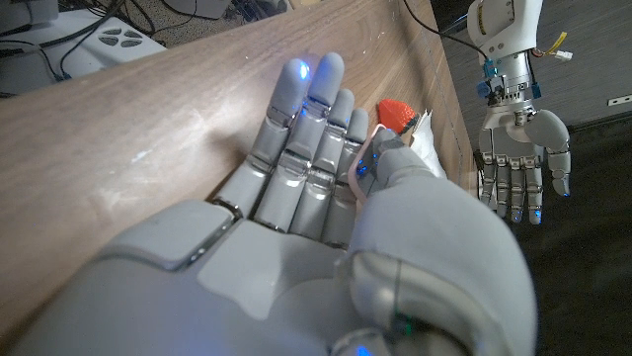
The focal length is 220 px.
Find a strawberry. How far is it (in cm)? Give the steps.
Pixel: (397, 112)
Edge pixels: (376, 105), (414, 125)
Size in pixels = √((414 - 376)² + (125 - 105)²) = 43 px
Real size ≈ 5.2 cm
Distance = focal length × real size / size in pixels = 220 × 5.2 / 43 = 26.6 cm
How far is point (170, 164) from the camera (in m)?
0.109
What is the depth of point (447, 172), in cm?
51.0
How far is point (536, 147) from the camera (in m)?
0.365
